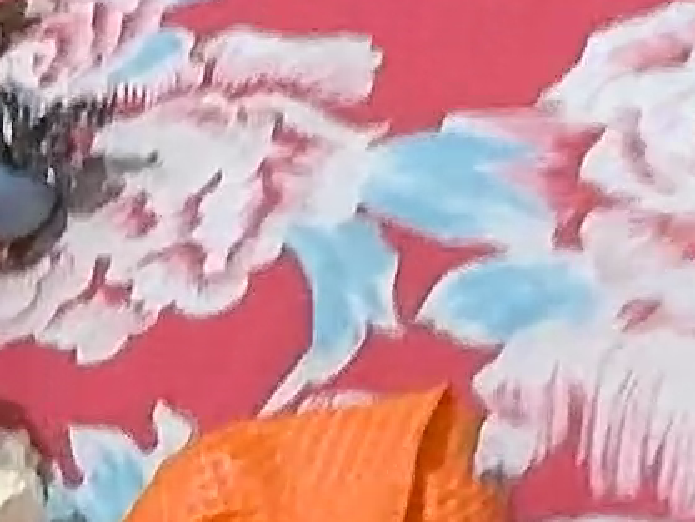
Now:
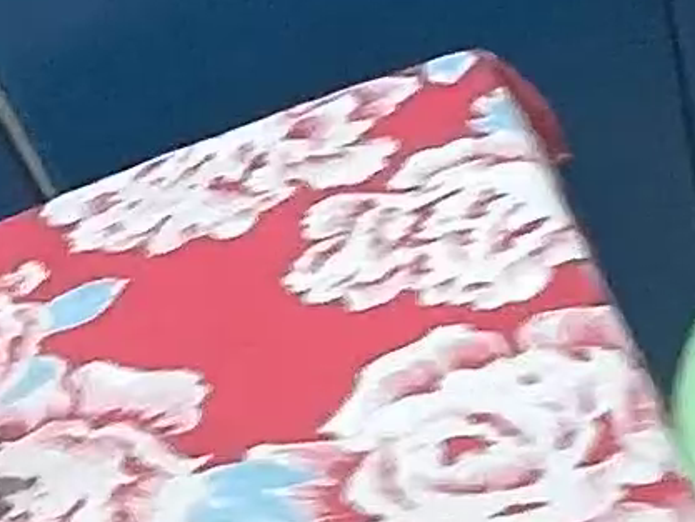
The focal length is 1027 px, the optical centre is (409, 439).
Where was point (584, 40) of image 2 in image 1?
out of view
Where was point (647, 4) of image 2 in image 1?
out of view
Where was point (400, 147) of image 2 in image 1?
out of view
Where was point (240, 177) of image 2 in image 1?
out of view
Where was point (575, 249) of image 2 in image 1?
out of view
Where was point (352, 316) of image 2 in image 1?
out of view
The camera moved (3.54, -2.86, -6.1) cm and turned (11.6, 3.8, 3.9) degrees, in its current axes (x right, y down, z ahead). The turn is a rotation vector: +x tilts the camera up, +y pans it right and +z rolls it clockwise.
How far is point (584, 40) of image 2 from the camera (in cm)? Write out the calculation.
Same point in image 1: out of view, so can't triangulate
Depth ~ 68.9 cm
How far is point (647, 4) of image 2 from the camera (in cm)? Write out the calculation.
Same point in image 1: out of view, so can't triangulate
Depth ~ 68.6 cm
